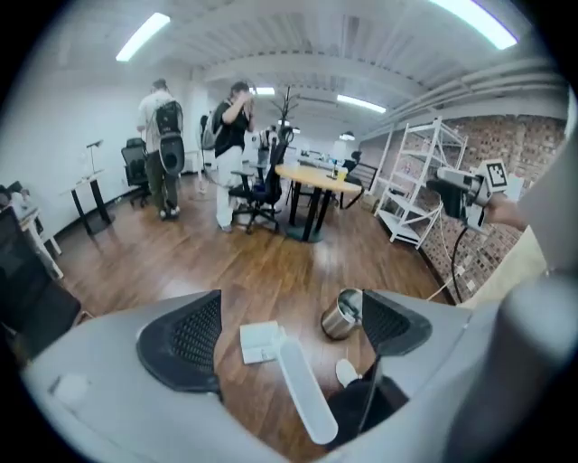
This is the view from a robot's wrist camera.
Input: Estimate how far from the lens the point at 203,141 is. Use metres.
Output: Maybe 1.148 m.
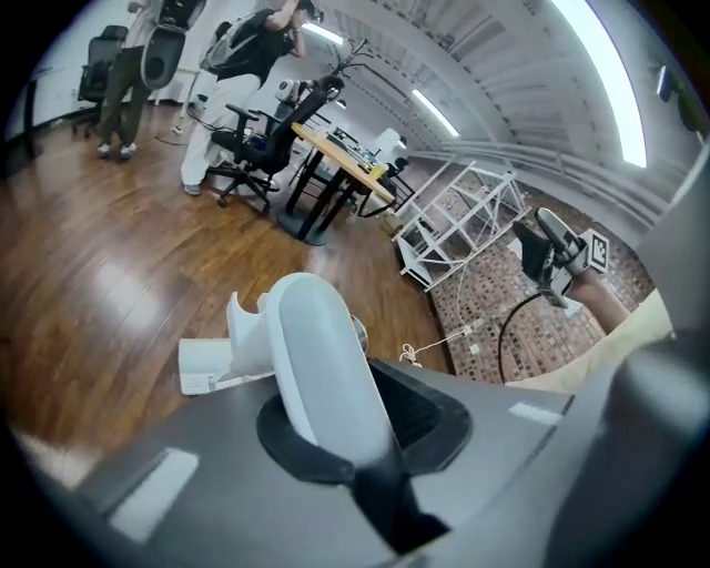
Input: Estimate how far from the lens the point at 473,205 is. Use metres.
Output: Maybe 2.143 m.
